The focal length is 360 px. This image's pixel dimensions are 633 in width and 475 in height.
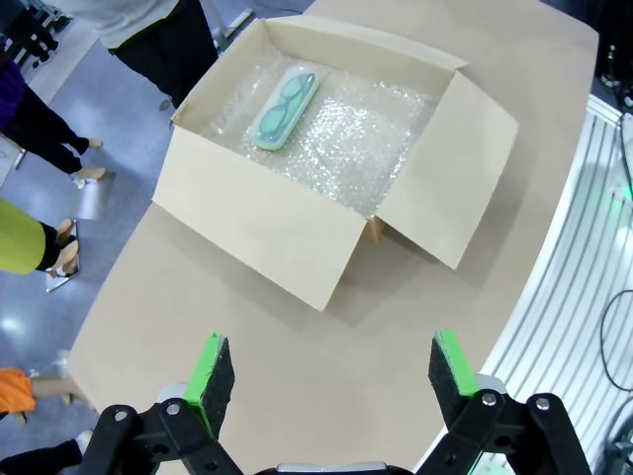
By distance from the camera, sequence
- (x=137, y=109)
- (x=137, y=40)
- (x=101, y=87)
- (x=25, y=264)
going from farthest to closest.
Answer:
(x=101, y=87), (x=137, y=109), (x=25, y=264), (x=137, y=40)

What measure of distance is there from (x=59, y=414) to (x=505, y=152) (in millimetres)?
2334

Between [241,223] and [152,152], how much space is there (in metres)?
1.67

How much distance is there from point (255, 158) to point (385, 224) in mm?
241

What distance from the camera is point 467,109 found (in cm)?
42.6

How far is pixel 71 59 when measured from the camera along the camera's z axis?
253.2 cm

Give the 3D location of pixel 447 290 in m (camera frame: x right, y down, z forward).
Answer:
(0.178, 0.065, 0.463)

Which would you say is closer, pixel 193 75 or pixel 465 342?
pixel 465 342

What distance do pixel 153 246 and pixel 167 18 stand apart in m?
0.67

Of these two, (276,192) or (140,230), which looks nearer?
(276,192)

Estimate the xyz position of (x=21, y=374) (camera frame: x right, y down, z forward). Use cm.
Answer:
(-143.8, 64.2, 123.3)

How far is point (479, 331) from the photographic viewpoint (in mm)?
438

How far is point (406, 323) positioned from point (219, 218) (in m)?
0.29

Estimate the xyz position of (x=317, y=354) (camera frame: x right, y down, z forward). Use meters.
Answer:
(0.002, 0.154, 0.477)

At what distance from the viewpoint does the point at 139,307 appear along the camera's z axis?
558 mm

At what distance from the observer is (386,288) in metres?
0.48

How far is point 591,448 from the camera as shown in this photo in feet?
1.45

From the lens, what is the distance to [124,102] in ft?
6.81

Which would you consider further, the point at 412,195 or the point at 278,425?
the point at 278,425

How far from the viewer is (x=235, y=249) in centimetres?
48.3

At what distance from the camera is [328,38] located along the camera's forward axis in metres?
0.52

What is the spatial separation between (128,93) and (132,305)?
84.38 inches

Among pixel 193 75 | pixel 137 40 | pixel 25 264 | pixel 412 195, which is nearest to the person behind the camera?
pixel 412 195
